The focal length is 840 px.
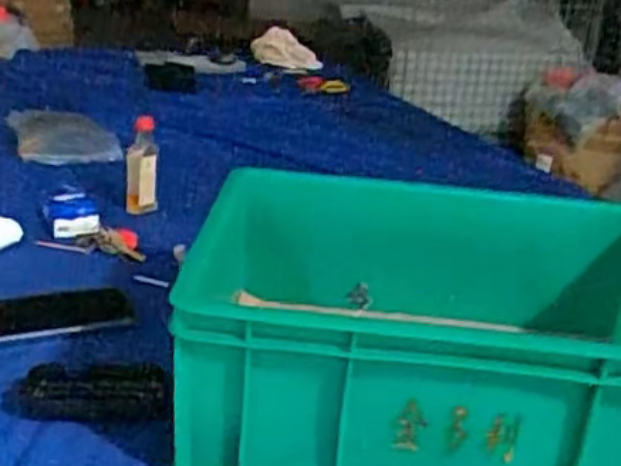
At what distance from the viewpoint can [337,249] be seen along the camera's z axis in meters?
0.854

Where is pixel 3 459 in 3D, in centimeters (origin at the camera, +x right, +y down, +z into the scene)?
(-22.1, 16.3, 60.0)

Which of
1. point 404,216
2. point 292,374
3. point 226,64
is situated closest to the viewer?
point 292,374

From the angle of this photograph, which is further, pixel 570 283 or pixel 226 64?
pixel 226 64

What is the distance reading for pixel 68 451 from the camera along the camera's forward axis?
607 mm

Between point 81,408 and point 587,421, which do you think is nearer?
point 587,421

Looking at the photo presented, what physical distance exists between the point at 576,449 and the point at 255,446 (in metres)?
0.218

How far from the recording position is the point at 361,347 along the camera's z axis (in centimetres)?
53.7

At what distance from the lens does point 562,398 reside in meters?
0.556

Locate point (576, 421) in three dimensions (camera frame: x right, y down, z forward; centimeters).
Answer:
(17.7, 12.5, 56.3)

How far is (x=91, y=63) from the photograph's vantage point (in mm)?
1530

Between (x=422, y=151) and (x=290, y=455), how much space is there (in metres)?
1.367

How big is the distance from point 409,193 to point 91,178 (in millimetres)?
539

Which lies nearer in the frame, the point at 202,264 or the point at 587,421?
the point at 587,421

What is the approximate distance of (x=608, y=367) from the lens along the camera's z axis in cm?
52.9

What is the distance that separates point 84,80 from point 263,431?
1.089 meters

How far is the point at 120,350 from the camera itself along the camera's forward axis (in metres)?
0.713

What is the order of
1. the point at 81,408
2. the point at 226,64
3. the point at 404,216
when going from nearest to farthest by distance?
the point at 81,408
the point at 404,216
the point at 226,64

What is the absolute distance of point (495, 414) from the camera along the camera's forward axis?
0.561 m

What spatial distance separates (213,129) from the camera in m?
1.755

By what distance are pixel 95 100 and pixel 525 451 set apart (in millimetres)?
1181

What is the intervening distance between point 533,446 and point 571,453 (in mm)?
27

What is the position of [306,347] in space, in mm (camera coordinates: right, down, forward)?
(-3, 73, 538)
